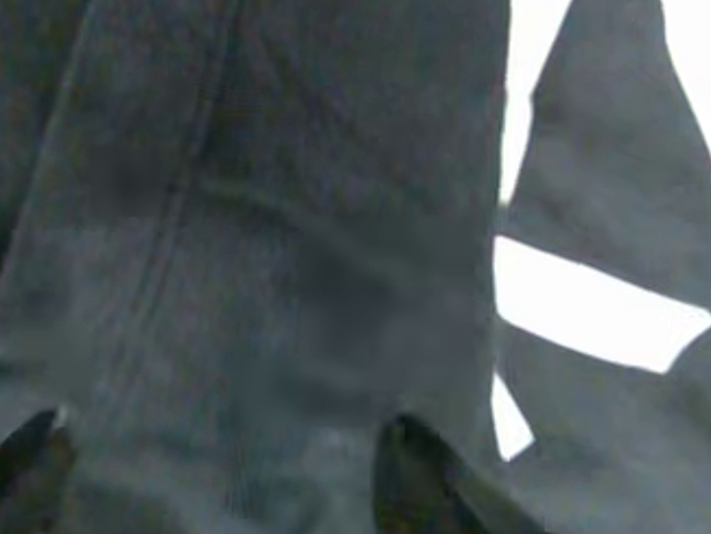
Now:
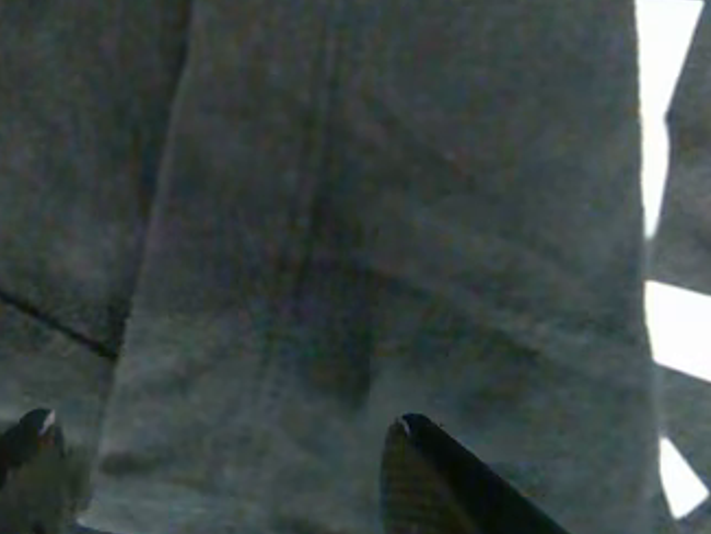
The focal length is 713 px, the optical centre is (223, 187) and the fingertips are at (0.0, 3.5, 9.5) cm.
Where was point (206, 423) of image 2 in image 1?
[83, 337]
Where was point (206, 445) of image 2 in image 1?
[81, 357]
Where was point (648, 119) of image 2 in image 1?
[513, 92]
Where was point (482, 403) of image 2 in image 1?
[344, 333]
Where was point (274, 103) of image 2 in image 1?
[179, 34]
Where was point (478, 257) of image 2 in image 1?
[352, 198]
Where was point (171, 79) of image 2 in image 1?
[81, 1]
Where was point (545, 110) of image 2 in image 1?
[427, 67]
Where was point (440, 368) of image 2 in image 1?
[309, 300]
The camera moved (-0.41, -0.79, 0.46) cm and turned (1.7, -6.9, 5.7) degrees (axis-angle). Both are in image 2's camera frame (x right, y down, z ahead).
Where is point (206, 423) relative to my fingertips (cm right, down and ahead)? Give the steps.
In image 1: (83, 337)
Lens distortion: small
Corrected for the turn = (83, 337) rotated by (-1.7, 6.9, -5.7) degrees = (186, 366)
Parallax in y = 366 - 423 = -57 px
Pixels from centre = 366 - 187 = 179 px
Depth = (focal length * move down - pixels from centre * move ahead) / parallax = (713 * (-0.79) - 179 * 0.46) / (-57) = (-563.27 - 82.34) / (-57) = -645.61 / (-57) = 11.3 cm
Right of the camera = (x - centre x) * depth / focal length = (206 - 223) * 11.3 / 713 = -0.3 cm
Down from the camera = (y - centre y) * depth / focal length = (423 - 187) * 11.3 / 713 = 3.7 cm
From the fingertips = (right, down, depth) - fingertips = (-0.3, 3.7, 11.3) - (0.0, 3.5, 9.5) = (-0.3, 0.2, 1.8) cm
Between the fingers? no
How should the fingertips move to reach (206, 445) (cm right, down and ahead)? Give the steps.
In image 1: (81, 357)
Lens distortion: small
Corrected for the turn = (81, 357) rotated by (-1.7, 6.9, -5.7) degrees = (186, 386)
Parallax in y = 386 - 445 = -59 px
Pixels from centre = 386 - 187 = 199 px
Depth = (focal length * move down - pixels from centre * move ahead) / parallax = (713 * (-0.79) - 199 * 0.46) / (-59) = (-563.27 - 91.54) / (-59) = -654.81 / (-59) = 11.1 cm
Right of the camera = (x - centre x) * depth / focal length = (206 - 223) * 11.1 / 713 = -0.3 cm
Down from the camera = (y - centre y) * depth / focal length = (445 - 187) * 11.1 / 713 = 4.0 cm
From the fingertips = (right, down, depth) - fingertips = (-0.3, 4.0, 11.1) - (0.0, 3.5, 9.5) = (-0.3, 0.5, 1.6) cm
Between the fingers? maybe
